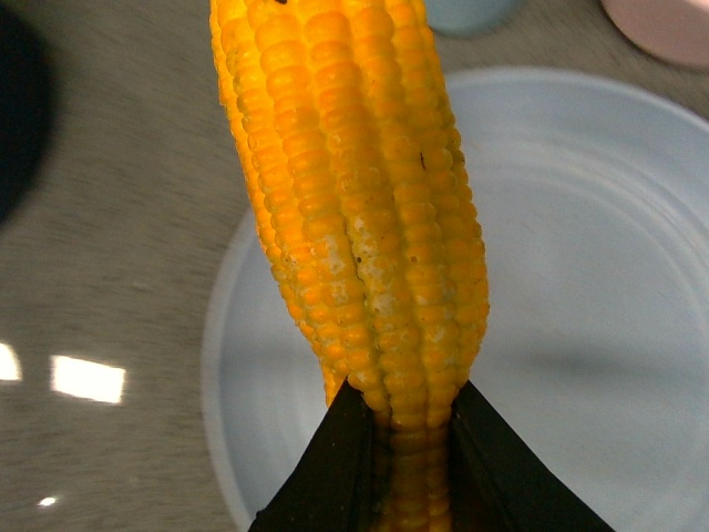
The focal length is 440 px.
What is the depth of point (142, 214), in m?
0.22
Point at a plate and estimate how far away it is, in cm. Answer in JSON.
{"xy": [589, 166], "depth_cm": 17.7}
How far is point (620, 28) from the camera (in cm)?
18.7
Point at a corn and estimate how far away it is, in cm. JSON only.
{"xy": [334, 96], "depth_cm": 7.7}
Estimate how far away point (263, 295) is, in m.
0.17
